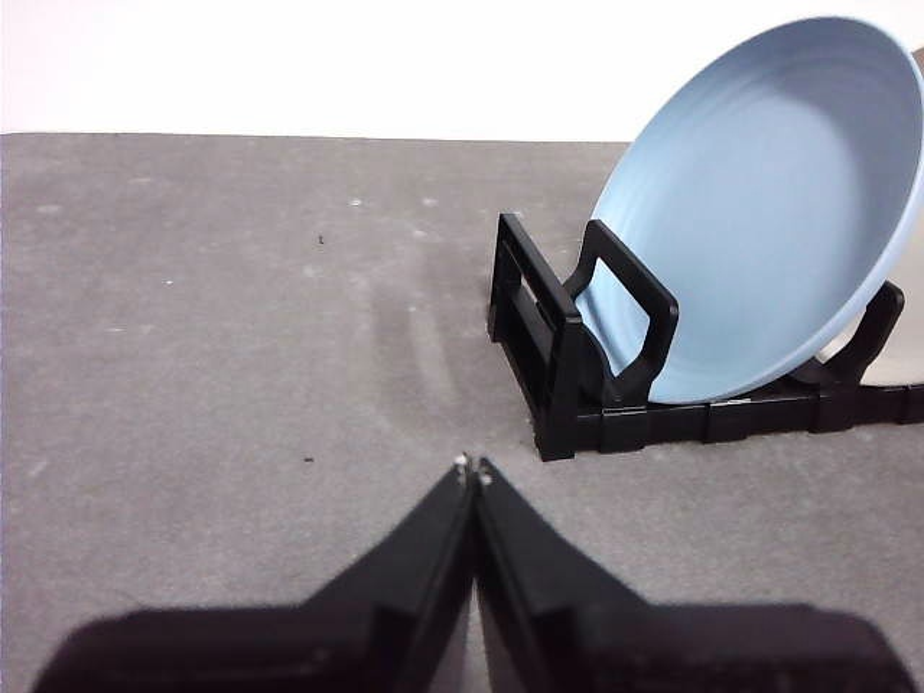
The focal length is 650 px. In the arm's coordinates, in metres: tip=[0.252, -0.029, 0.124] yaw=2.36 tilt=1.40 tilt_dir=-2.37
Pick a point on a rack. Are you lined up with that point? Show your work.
Rack: at (578, 348)
Spot straight below the gripper: below the picture
Gap right in the picture ≈ 0.050 m
Gap up in the picture ≈ 0.144 m
Picture right, in the arm's axes = (cos(yaw), sin(yaw)) = (cos(2.36), sin(2.36)) = (-0.710, 0.704)
Picture up, in the arm's axes = (-sin(yaw), cos(yaw)) = (-0.704, -0.710)
Move = gap right × picture right + gap up × picture up = 0.050 × (-0.710, 0.704) + 0.144 × (-0.704, -0.710) = (-0.137, -0.067) m
New position = tip + move = (0.252, -0.029) + (-0.137, -0.067) = (0.115, -0.096) m
Distance to move = √((-0.137)² + (-0.067)²) = 0.153 m
Lined up (within 0.02 m)? 0.153 ≥ 0.02, so no
